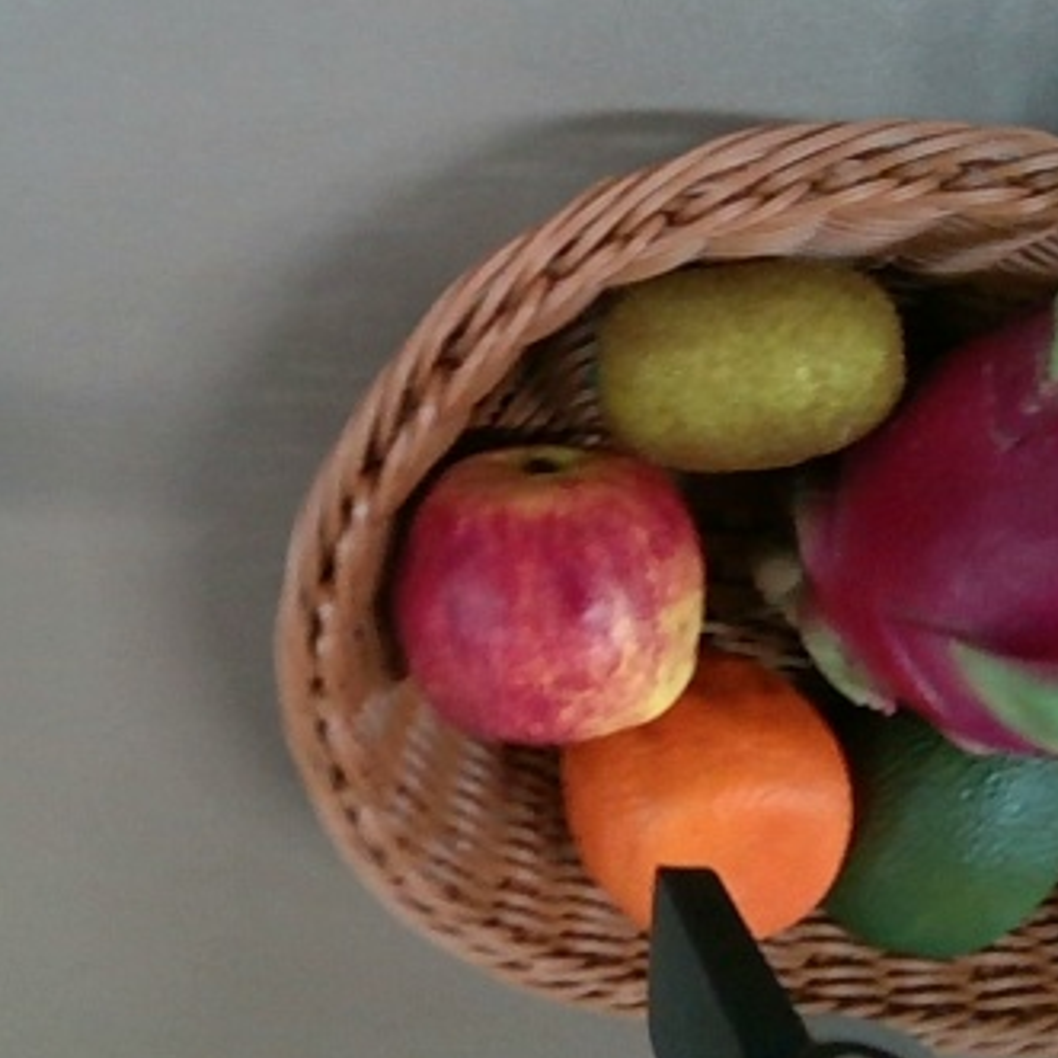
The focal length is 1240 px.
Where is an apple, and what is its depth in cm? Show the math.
Position in the image: (551, 564)
Edges: (391, 594), (701, 594)
Apparent size = 701 - 391 = 310 px
Real size ~ 7.0 cm
Distance = focal length * real size / apparent size = 1240 * 7.0 / 310 = 28.0 cm
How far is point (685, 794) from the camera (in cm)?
29.6
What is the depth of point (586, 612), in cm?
26.4
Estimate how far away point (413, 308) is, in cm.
32.2
